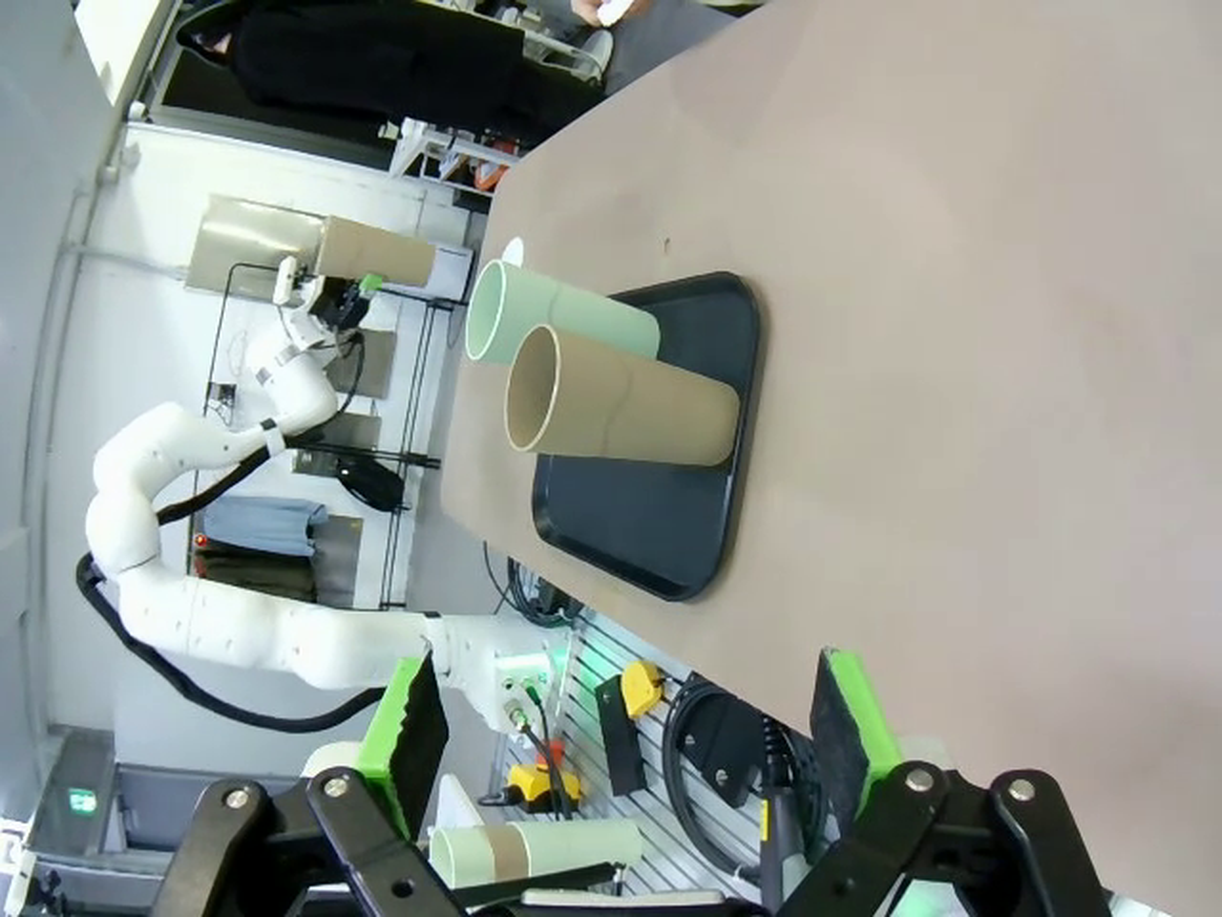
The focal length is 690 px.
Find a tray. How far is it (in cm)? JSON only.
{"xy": [642, 520], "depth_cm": 60.6}
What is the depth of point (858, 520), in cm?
40.5
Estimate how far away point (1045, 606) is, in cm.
29.2
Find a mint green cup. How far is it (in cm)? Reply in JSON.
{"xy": [516, 300], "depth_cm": 52.8}
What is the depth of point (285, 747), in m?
3.994
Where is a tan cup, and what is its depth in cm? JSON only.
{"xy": [592, 400], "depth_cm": 43.0}
